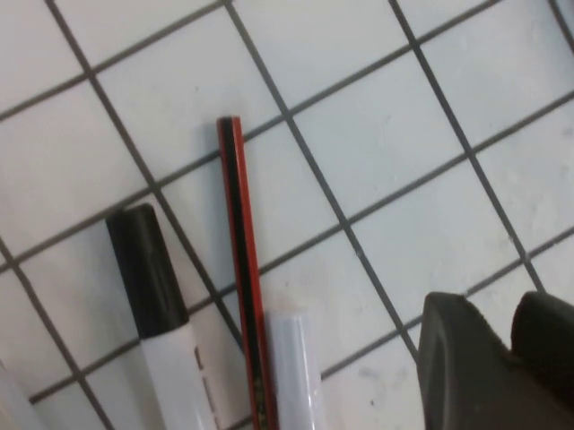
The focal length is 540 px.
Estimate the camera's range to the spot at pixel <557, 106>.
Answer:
roughly 0.182m
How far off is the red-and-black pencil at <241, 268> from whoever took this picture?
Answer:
roughly 0.167m
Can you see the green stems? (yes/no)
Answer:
no
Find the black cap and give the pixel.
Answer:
<148, 277>
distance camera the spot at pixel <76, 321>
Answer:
roughly 0.168m
